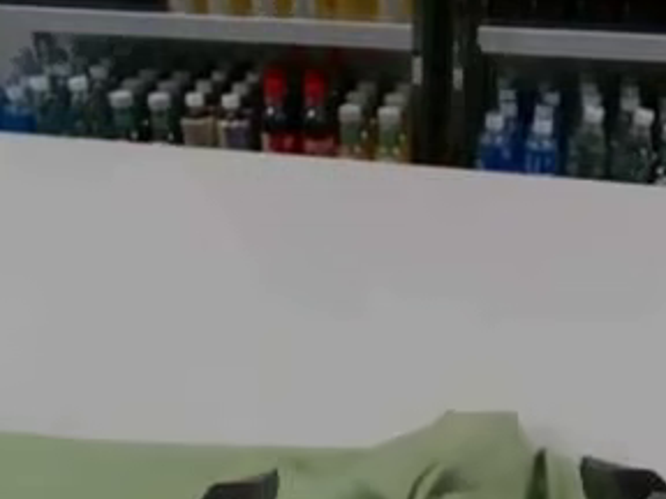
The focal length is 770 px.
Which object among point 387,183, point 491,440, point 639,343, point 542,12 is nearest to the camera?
point 491,440

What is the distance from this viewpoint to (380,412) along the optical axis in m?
0.37

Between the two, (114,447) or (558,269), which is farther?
(558,269)

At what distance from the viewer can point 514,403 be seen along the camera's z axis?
36.7 cm

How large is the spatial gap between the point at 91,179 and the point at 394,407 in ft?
1.13

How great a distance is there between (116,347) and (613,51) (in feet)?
3.26

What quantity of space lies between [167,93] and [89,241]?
1.01 meters

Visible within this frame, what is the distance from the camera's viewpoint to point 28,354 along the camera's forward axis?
42.3 centimetres

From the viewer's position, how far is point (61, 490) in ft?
1.10

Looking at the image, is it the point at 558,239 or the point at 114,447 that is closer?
the point at 114,447

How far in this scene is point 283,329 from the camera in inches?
16.99

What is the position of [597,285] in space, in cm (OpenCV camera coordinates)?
(16.1, 2.2, 45.3)

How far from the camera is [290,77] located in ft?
4.73

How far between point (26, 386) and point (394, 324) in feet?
0.63

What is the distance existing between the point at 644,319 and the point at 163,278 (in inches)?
11.34

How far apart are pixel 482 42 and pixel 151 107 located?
0.61 m

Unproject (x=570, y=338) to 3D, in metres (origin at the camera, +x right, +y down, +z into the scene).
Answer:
(0.131, 0.049, 0.409)

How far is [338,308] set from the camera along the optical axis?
1.459 ft

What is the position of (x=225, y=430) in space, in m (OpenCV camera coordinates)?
(-0.050, 0.086, 0.364)

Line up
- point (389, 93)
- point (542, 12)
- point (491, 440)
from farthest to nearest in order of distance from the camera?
point (389, 93) → point (542, 12) → point (491, 440)

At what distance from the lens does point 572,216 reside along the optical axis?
0.53m

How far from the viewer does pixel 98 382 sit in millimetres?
400

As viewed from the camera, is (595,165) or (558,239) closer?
(558,239)
